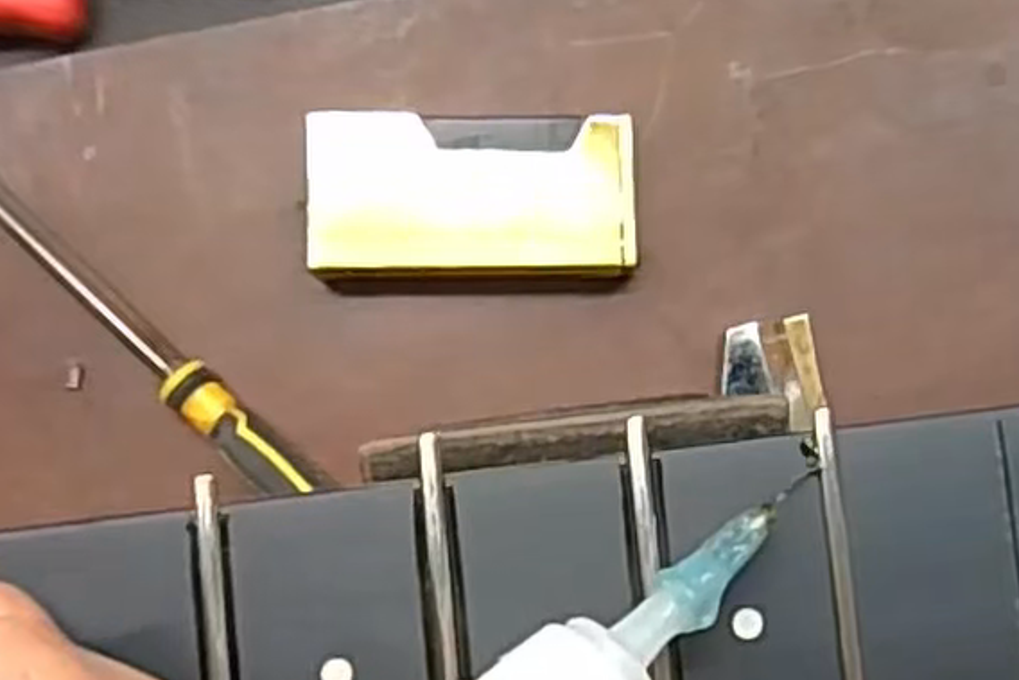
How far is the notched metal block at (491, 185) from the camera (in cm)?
26.0
